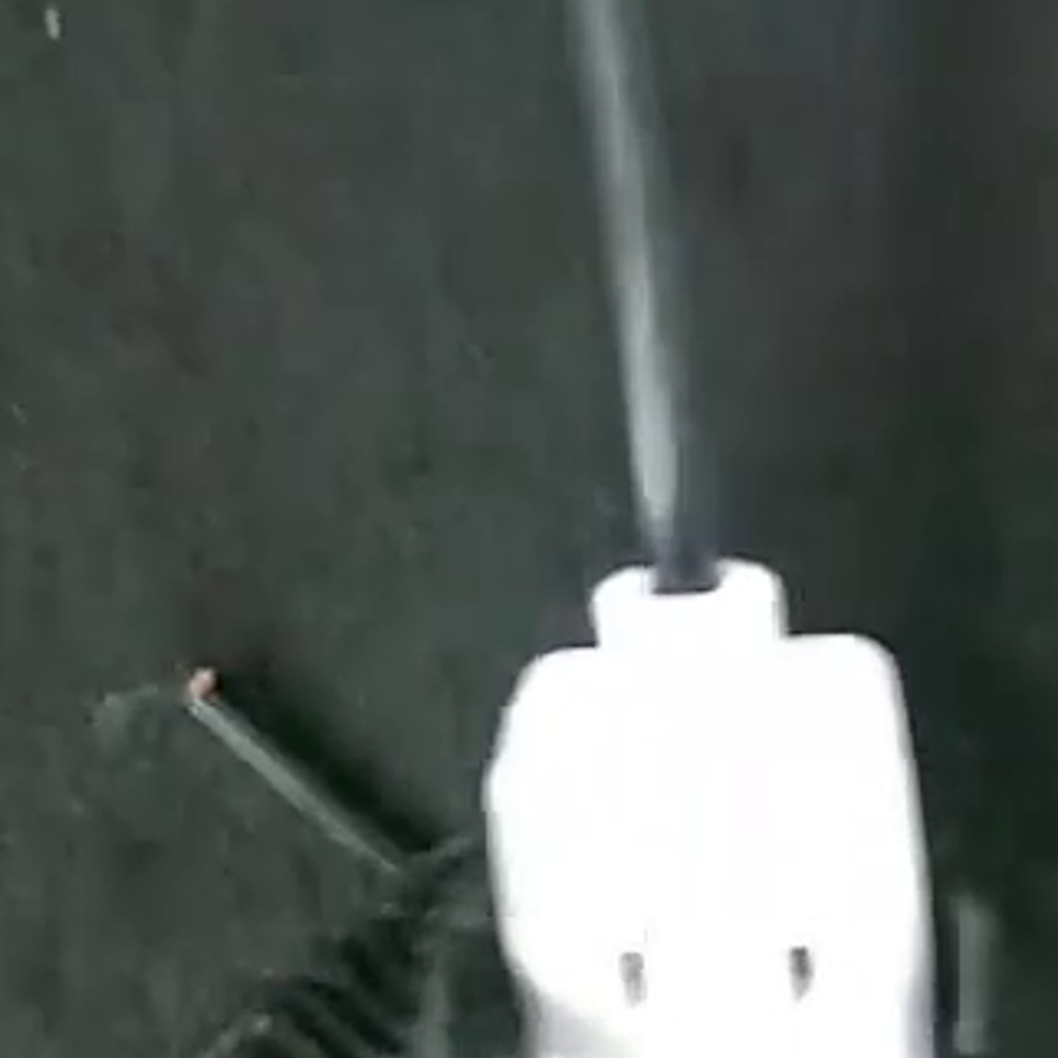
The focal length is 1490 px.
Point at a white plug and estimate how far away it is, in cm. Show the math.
Location: (701, 786)
Edges: (533, 1053), (928, 1009)
Size in pixels = √((928 - 533)² + (1053 - 1009)²) = 397 px
True size ≈ 3.0 cm
Depth = focal length × true size / size in pixels = 1490 × 3.0 / 397 = 11.3 cm
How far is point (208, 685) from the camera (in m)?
0.14
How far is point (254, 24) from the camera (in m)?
0.13
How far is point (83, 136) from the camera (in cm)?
12.9
